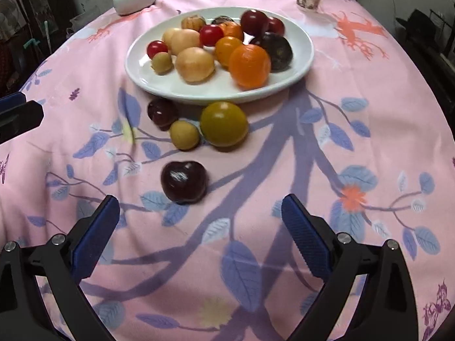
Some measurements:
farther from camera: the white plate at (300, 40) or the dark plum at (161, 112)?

white plate

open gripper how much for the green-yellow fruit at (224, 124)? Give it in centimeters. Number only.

4.0

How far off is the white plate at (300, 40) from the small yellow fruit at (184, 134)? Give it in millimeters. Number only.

211

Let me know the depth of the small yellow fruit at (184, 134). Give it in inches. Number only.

6.8

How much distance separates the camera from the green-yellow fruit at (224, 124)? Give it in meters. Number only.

0.159

